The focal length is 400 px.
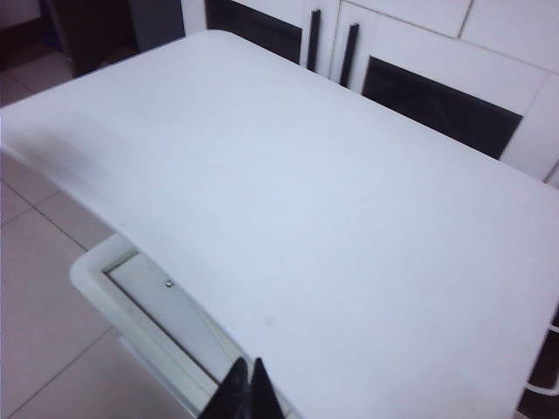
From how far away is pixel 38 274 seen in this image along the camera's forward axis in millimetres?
1286

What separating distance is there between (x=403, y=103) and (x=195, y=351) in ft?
2.065

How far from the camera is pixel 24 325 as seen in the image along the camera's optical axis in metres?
1.165

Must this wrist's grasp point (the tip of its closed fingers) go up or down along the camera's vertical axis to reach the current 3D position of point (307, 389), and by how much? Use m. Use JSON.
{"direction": "down", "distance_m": 0.119}

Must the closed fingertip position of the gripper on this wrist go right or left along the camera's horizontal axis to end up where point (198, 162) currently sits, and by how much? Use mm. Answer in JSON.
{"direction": "left", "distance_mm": 106}

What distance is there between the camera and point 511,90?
1.850 feet

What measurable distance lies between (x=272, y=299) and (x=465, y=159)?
1.178 feet

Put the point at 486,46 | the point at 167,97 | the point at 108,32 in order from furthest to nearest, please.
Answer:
the point at 108,32
the point at 167,97
the point at 486,46

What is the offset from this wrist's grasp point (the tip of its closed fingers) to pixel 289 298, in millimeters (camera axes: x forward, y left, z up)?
(304, -14, -54)

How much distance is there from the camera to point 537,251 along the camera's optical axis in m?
0.463

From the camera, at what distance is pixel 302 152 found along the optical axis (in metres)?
0.559

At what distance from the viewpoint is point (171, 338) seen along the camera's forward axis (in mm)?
829

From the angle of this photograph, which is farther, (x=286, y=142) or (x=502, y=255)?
(x=286, y=142)

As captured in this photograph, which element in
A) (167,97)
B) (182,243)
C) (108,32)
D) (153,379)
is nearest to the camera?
(182,243)

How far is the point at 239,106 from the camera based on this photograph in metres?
0.626

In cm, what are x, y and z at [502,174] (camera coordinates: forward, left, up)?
(55.3, -30.2, 4.7)

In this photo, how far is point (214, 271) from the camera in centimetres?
41.4

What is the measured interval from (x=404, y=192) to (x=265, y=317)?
0.830ft

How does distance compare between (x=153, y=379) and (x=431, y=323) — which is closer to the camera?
(x=431, y=323)

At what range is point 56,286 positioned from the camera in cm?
126.1

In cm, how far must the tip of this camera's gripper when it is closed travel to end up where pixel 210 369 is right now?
77.2

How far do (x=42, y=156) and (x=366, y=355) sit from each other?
463 mm

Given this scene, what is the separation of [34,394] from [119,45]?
1765mm

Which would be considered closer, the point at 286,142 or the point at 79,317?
the point at 286,142

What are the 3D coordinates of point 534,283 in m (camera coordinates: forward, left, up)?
(0.433, -0.271, -0.081)

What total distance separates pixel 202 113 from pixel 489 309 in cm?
46.1

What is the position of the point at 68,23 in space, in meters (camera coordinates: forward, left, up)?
(1.820, 0.987, 0.847)
